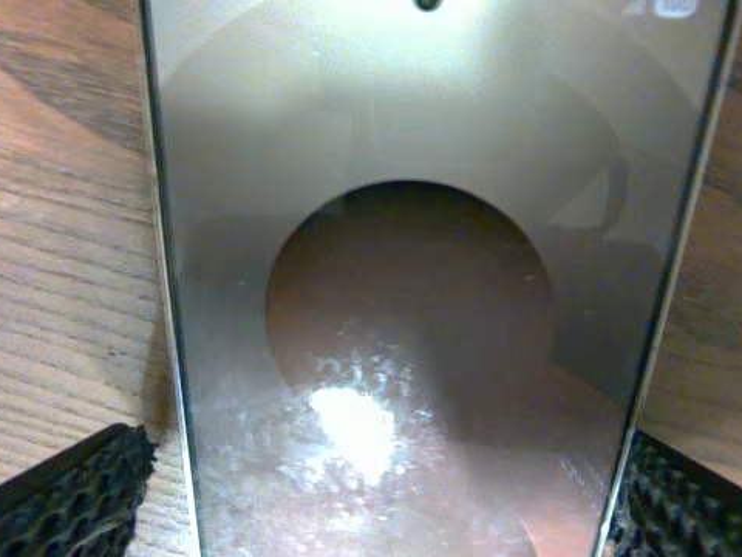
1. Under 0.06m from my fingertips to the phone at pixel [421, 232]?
yes
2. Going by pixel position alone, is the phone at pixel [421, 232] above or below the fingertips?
above
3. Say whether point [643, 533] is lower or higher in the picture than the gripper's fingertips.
lower
